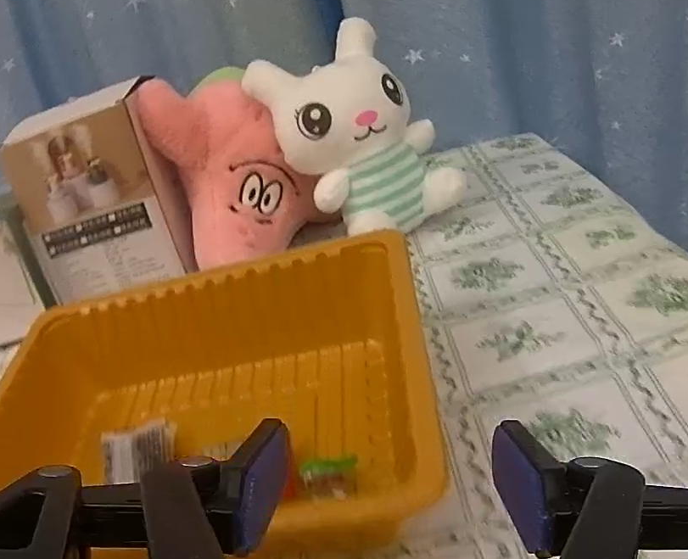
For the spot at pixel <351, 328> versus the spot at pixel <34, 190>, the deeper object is the spot at pixel <34, 190>.
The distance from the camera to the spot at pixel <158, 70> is 774 millimetres.
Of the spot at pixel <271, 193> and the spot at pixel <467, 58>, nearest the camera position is the spot at pixel <271, 193>.
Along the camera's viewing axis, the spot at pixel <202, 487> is 95 millimetres out.
